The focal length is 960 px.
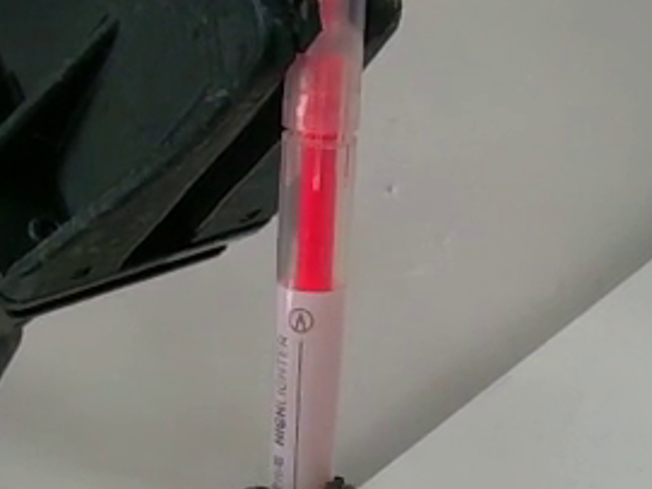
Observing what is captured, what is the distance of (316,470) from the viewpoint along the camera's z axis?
5.33 inches

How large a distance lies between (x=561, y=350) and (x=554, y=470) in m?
0.124

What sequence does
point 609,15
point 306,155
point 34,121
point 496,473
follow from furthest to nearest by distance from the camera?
1. point 609,15
2. point 496,473
3. point 34,121
4. point 306,155

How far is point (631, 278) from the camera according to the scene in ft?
2.493

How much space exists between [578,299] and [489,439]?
0.153 metres

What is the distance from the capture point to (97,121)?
0.513 feet

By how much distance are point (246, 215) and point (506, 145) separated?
1.896 ft

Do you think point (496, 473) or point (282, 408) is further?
point (496, 473)

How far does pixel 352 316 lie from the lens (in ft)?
2.504

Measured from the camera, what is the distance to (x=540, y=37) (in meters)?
0.722

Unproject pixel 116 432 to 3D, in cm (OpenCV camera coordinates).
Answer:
(-17.0, 15.2, 76.0)

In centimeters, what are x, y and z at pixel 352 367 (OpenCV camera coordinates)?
(2.2, 10.1, 77.7)

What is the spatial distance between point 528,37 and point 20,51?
1.949 ft

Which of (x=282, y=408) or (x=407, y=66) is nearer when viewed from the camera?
(x=282, y=408)

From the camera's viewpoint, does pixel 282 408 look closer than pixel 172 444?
Yes

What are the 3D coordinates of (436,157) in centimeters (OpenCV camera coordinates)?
(8.4, -6.4, 73.5)

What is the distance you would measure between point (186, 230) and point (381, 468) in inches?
25.98

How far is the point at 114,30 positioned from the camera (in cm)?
14.5

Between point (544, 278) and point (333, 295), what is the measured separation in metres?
0.673

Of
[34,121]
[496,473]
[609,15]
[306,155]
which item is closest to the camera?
[306,155]

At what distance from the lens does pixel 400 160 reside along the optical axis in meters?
0.731

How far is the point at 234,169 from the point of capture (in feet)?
0.530

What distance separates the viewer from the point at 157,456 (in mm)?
774
